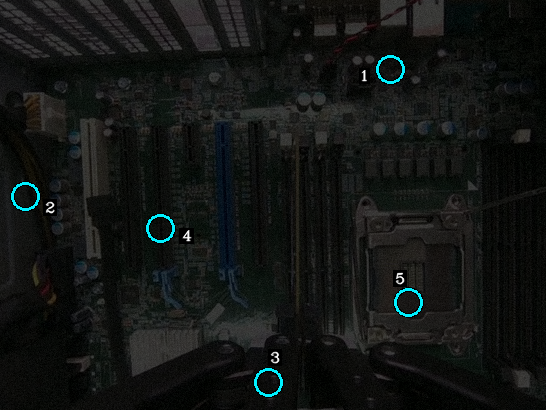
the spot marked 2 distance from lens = 210 mm
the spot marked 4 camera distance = 217 mm
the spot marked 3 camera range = 82 mm
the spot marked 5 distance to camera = 215 mm
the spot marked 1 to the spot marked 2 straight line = 240 mm
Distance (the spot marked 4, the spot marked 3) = 154 mm
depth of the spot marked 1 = 215 mm
